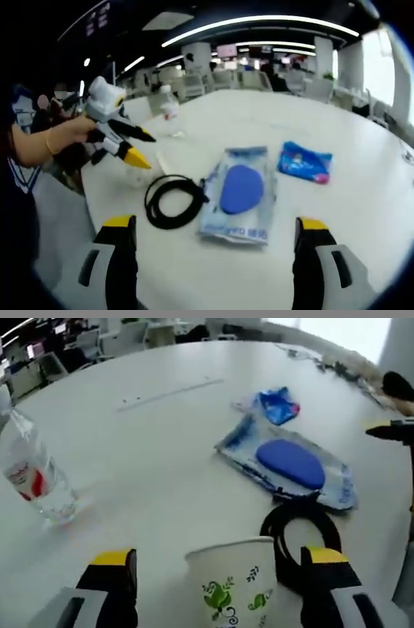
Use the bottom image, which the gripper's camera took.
How far away from the viewer does the round white table @ (159,430) sit? Around 301 mm.
Camera distance of the white paper cup @ (234,604)? I'd say 100 mm.
When you look at this photo, can you tell me which of the two, the small blue packet @ (276,406) or point (252,460), is positioned farther away from the camera that took it? The small blue packet @ (276,406), I'd say.
Of the two, point (70,409) and point (228,607), which is closest to the camera? Point (228,607), it seems.
From this vantage point, how far off is point (257,452)? 259 mm, roughly.
If I'm looking through this camera, how far away is point (232,516)? 206 mm from the camera.
Distance from camera to point (90,388): does it exceed 900 mm? no
